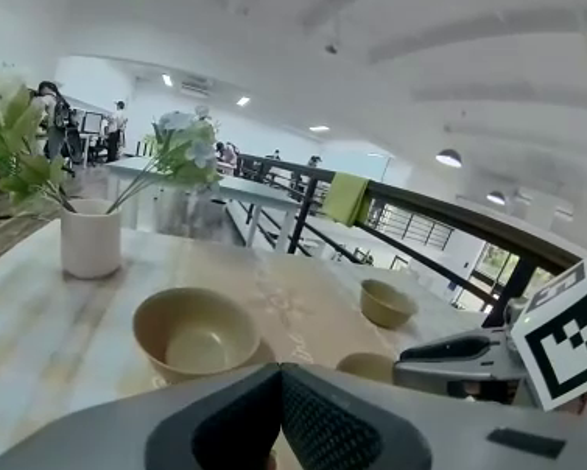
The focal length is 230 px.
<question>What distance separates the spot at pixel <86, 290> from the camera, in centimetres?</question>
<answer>22.1cm.</answer>
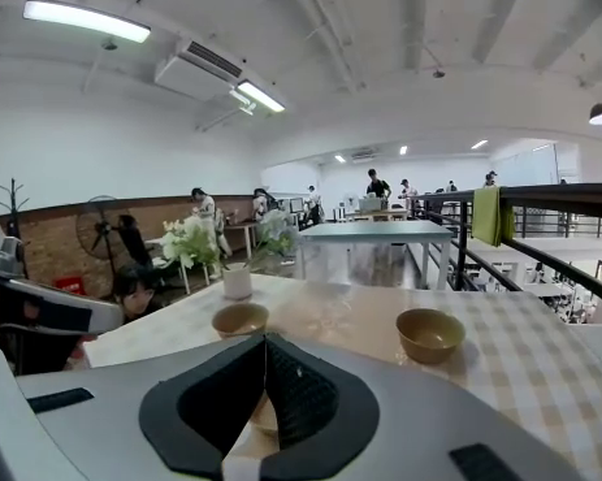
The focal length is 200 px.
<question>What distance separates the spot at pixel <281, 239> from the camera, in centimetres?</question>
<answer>50.2cm.</answer>
